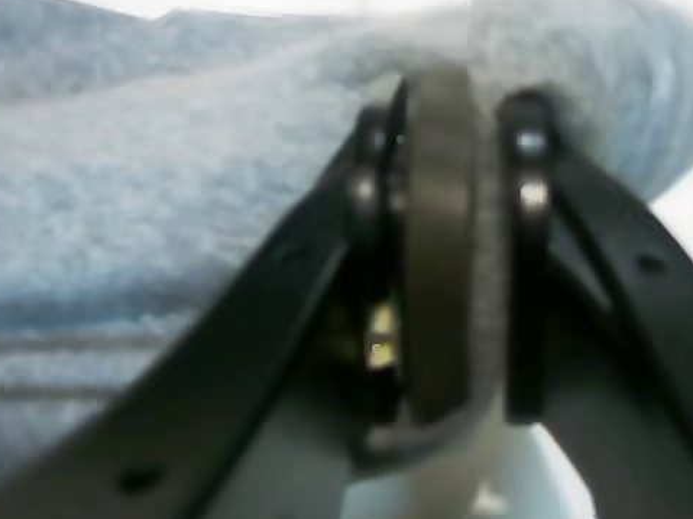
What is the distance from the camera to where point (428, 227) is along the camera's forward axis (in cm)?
9.3

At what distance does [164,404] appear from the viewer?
70mm

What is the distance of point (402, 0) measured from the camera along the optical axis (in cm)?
28.5

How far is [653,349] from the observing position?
0.07 metres

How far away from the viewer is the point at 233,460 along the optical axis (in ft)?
0.21
